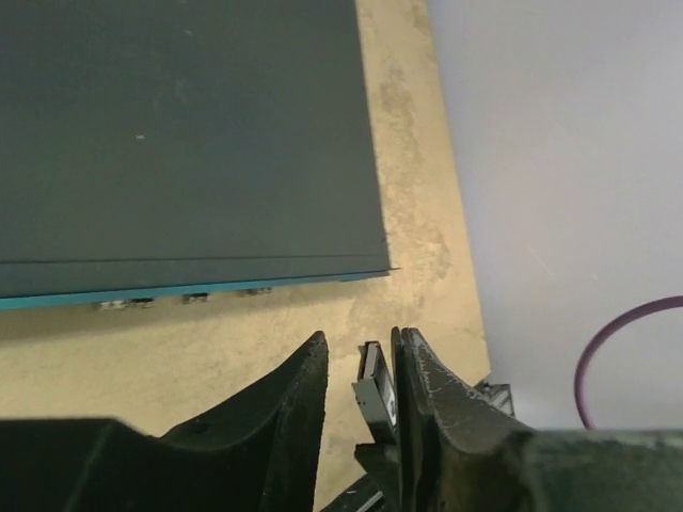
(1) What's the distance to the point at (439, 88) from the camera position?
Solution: The point at (439, 88) sits about 70.5 centimetres away.
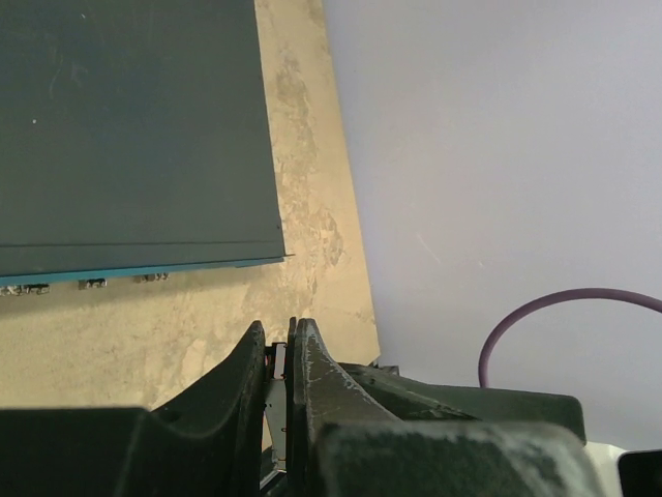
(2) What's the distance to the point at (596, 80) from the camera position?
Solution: The point at (596, 80) sits about 58.3 centimetres away.
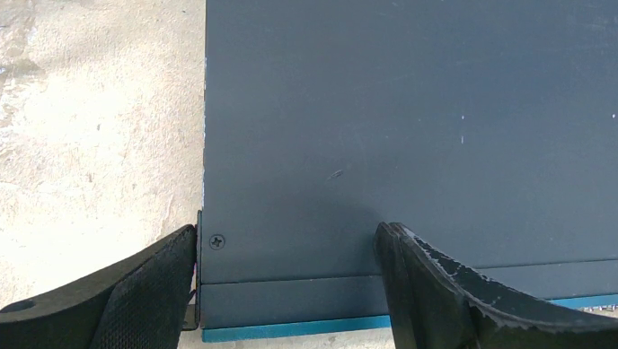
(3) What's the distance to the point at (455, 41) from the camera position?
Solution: The point at (455, 41) sits about 17.7 centimetres away.
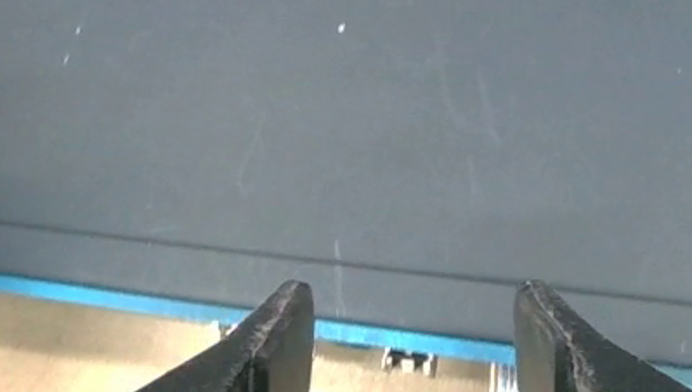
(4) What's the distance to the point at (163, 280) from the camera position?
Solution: The point at (163, 280) sits about 22.2 centimetres away.
